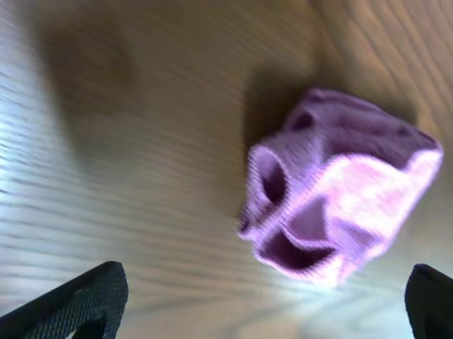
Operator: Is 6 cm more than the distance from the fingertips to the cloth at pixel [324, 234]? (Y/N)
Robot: N
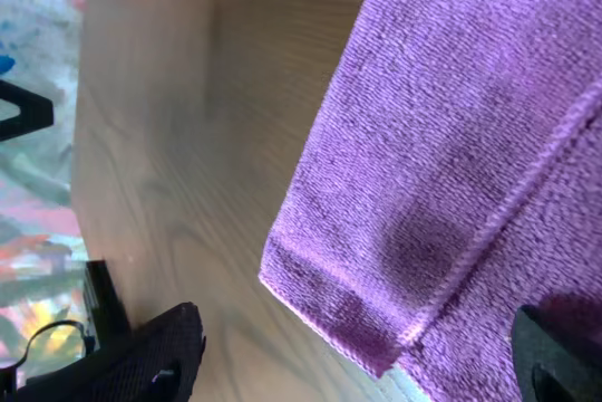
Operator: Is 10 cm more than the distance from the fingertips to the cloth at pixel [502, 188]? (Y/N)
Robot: Y
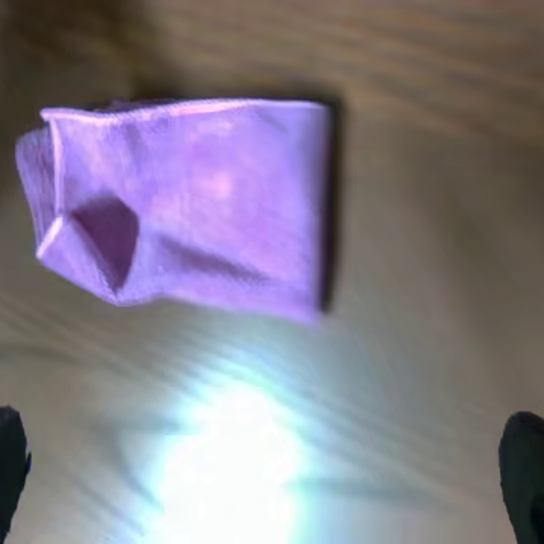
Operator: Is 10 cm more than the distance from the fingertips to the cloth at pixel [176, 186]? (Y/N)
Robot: N
